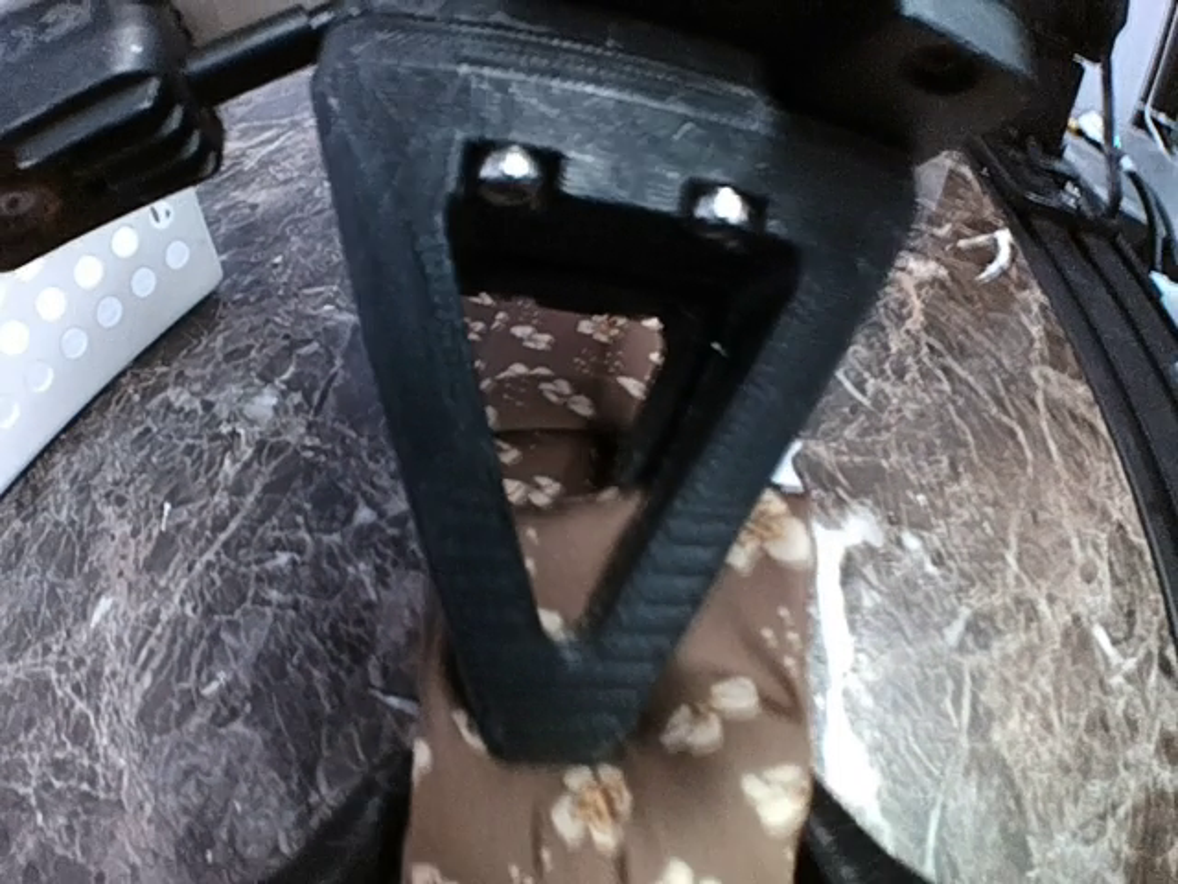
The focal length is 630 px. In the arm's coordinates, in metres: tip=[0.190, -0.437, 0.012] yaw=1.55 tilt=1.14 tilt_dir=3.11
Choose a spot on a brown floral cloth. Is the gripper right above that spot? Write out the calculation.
Brown floral cloth: pixel (702, 802)
Where the gripper would land: (588, 779)
Gap right in the picture ≈ 0.011 m
Gap up in the picture ≈ -0.011 m
Picture right, in the arm's axes = (cos(yaw), sin(yaw)) = (cos(1.55), sin(1.55)) = (0.021, 1.000)
Picture up, in the arm's axes = (-sin(yaw), cos(yaw)) = (-1.000, 0.021)
Move = gap right × picture right + gap up × picture up = 0.011 × (0.021, 1.000) + (-0.011) × (-1.000, 0.021) = (0.011, 0.011) m
Goal = tip + move = (0.190, -0.437) + (0.011, 0.011) = (0.201, -0.426) m
Length of the move = √(0.011² + 0.011²) = 0.016 m
Lined up (within 0.02 m)? 0.016 < 0.02, so yes
